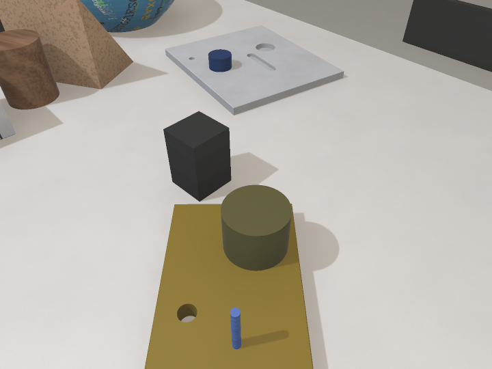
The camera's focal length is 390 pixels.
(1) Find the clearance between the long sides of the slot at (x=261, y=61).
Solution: 1.0 centimeters
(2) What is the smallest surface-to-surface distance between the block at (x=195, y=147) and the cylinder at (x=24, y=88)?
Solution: 17.1 centimeters
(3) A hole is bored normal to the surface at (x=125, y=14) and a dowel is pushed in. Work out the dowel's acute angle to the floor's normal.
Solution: 55 deg
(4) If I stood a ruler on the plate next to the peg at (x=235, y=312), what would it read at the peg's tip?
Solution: 2.9 centimeters
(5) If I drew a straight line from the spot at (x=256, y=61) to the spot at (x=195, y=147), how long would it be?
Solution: 21.6 centimeters
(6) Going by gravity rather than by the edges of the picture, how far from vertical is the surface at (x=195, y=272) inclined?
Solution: 90 deg
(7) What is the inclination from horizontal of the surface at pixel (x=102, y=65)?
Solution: 90 deg
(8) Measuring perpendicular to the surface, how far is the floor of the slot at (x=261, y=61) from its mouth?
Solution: 0.3 centimeters
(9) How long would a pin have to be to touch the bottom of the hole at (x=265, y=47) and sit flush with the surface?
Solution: 0.5 centimeters
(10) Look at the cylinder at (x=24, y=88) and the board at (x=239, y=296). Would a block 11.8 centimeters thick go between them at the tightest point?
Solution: Yes
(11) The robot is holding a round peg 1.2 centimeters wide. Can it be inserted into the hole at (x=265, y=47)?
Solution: Yes
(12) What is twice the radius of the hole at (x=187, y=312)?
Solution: 1.0 centimeters
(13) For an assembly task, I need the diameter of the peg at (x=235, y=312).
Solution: 0.4 centimeters
